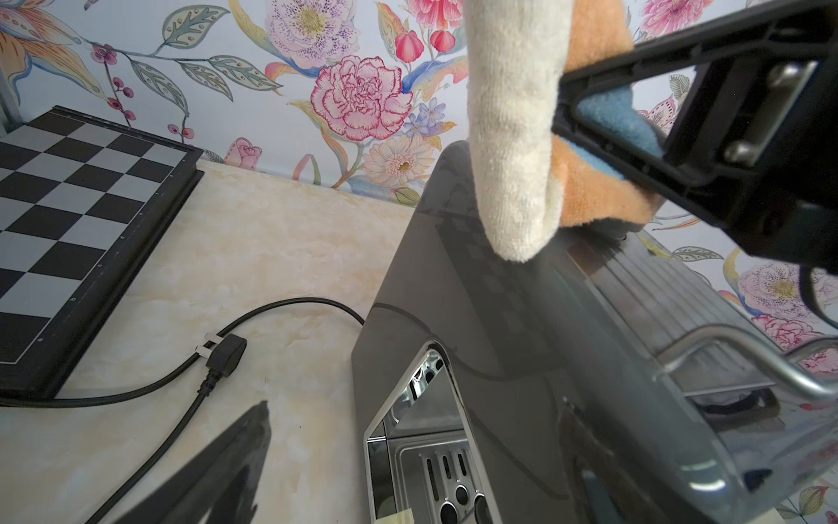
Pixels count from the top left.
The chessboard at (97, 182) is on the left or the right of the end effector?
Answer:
left
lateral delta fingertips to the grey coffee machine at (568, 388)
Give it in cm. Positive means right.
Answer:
+5.1
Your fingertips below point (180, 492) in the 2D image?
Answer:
no
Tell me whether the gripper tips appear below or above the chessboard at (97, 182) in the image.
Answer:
below
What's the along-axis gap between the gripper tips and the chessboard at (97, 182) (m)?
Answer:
0.256
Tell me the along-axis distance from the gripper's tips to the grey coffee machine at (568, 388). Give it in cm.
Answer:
0.6
